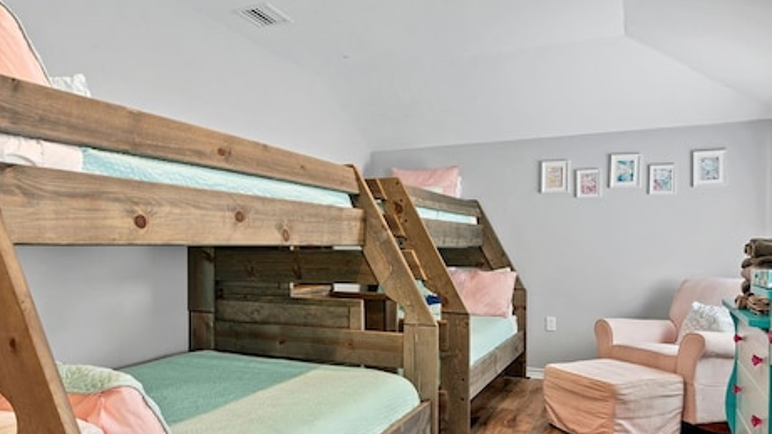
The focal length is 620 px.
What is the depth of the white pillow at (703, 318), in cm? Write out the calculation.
Edge pixels: (679, 331), (734, 325)
True span ≈ 33.0 cm
Span in the image = √((734 - 679)² + (331 - 325)²) = 55 px
Distance = focal length · true span / span in the image = 620 · 33.0 / 55 = 372.0 cm
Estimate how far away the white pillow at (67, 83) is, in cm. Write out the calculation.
Edge pixels: (49, 79), (89, 87)
True span ≈ 10.9 cm
Span in the image = √((89 - 49)² + (87 - 79)²) = 41 px
Distance = focal length · true span / span in the image = 620 · 10.9 / 41 = 164.8 cm
